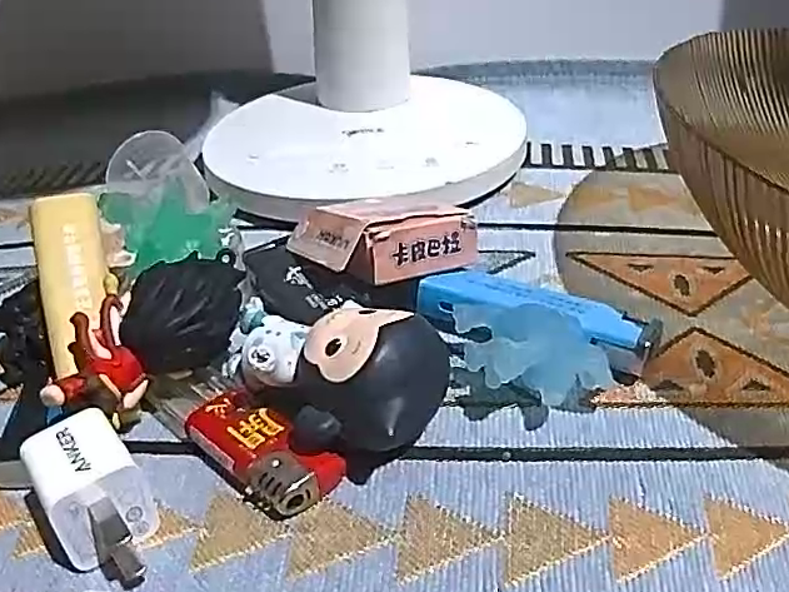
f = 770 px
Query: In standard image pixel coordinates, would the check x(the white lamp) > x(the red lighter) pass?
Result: yes
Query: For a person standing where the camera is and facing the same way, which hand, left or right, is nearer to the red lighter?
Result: left
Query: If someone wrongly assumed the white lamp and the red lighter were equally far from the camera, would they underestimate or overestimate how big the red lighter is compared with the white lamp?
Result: overestimate
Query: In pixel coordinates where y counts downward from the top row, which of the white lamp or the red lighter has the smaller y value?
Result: the white lamp
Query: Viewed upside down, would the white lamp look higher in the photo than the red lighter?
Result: no
